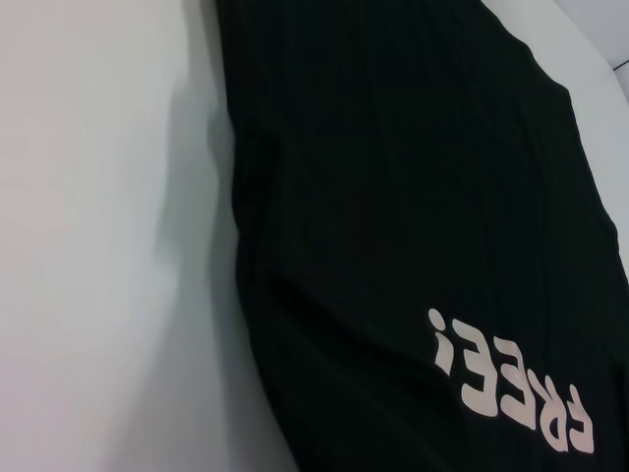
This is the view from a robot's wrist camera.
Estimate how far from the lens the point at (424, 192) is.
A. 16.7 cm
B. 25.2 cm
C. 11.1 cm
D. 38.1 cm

D. 38.1 cm

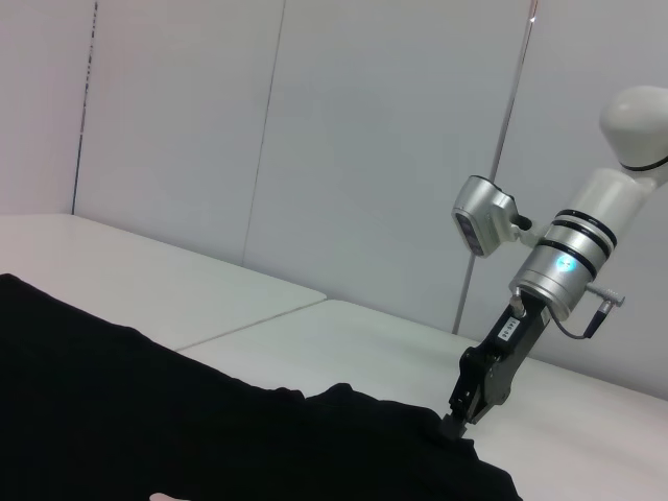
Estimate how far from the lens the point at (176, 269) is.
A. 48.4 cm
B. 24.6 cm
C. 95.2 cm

C. 95.2 cm

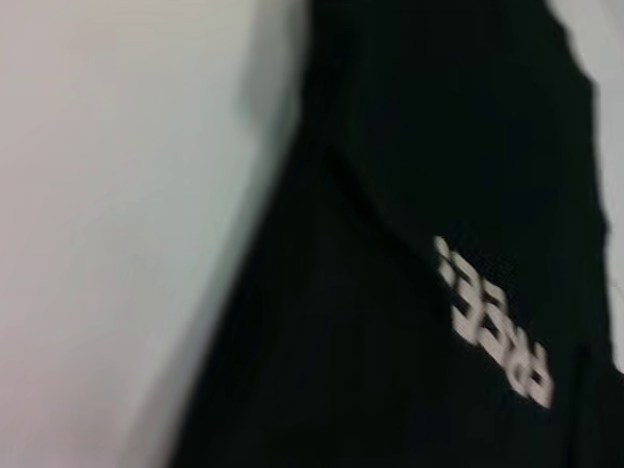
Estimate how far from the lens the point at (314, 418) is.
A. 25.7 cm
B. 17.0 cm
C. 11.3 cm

A. 25.7 cm

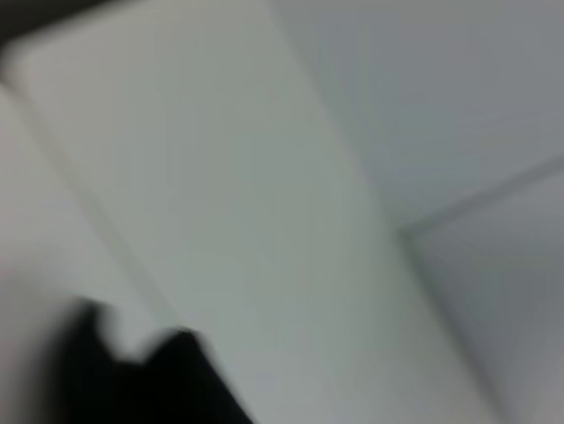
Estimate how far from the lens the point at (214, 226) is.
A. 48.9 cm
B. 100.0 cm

A. 48.9 cm

